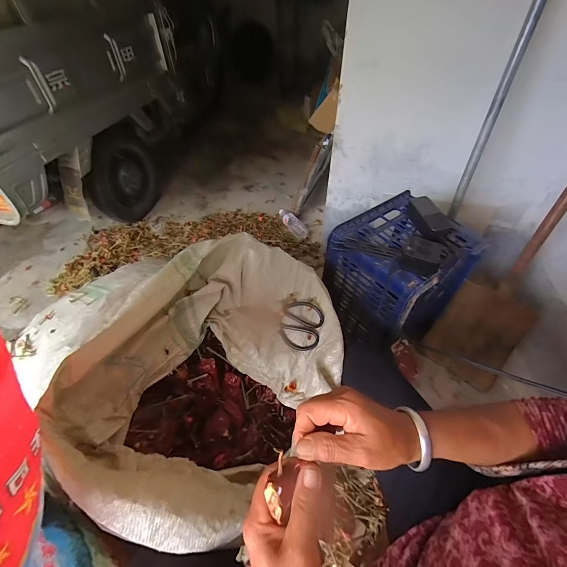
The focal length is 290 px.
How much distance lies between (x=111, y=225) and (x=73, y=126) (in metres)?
0.51

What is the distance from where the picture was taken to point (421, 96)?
888 millimetres

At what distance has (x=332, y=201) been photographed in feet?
3.80

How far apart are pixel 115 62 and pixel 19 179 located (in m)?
0.64

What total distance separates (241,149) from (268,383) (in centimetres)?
172.1

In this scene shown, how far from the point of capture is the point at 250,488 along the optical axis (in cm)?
50.6

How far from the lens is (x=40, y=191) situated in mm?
1013

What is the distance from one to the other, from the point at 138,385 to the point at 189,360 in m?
0.12

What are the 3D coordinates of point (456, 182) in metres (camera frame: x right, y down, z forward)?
(0.647, -0.379, 1.096)

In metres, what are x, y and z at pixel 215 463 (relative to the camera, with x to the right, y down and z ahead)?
(-0.128, 0.337, 0.548)

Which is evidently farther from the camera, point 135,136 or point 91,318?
point 135,136

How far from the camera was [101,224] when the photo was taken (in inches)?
60.17

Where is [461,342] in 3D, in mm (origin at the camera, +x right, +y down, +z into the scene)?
(616, 203, 1013)

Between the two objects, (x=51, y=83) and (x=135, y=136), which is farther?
(x=135, y=136)

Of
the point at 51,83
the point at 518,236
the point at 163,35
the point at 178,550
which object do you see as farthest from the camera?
the point at 163,35

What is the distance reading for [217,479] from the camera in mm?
491

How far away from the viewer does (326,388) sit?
0.59 metres

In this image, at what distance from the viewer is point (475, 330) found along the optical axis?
100.8 centimetres

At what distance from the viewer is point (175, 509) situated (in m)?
0.40

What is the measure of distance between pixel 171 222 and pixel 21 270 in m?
0.69

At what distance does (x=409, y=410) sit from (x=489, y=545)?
11.4cm

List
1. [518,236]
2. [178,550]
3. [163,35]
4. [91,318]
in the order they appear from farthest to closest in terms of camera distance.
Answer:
1. [163,35]
2. [518,236]
3. [91,318]
4. [178,550]

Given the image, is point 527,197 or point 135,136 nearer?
point 527,197
